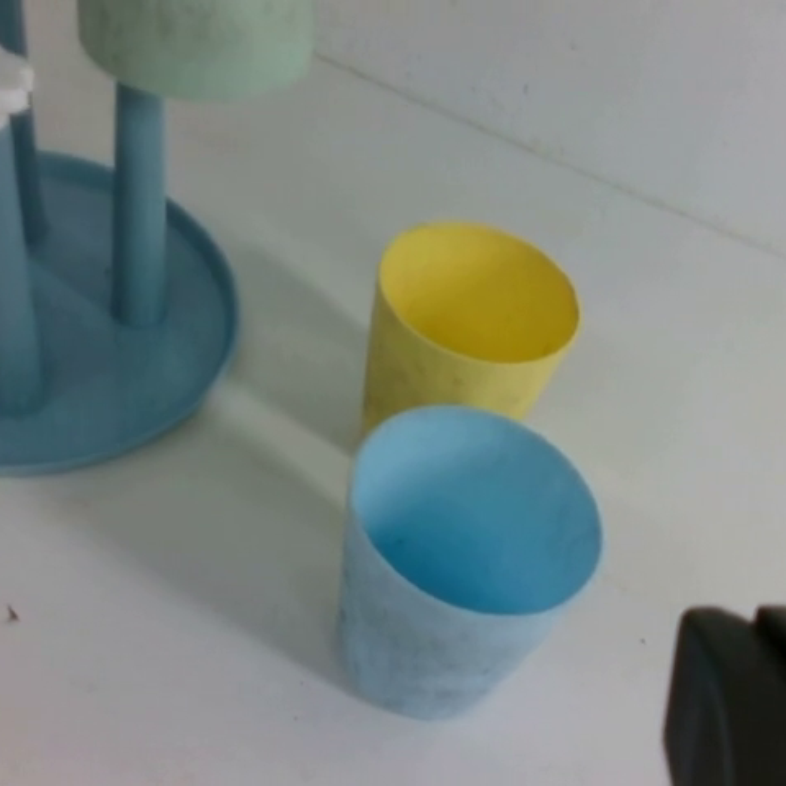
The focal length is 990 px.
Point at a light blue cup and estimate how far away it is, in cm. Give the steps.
Location: (474, 533)
Opposite edges: (462, 711), (481, 412)
Span in the image = √((481 - 462)² + (711 - 412)²) = 300 px
Actual span ≈ 10.0 cm
Depth = focal length × actual span / span in the image = 990 × 10.0 / 300 = 33.0 cm
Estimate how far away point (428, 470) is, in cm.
33.6
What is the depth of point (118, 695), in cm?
32.9
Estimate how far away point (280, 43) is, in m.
0.308
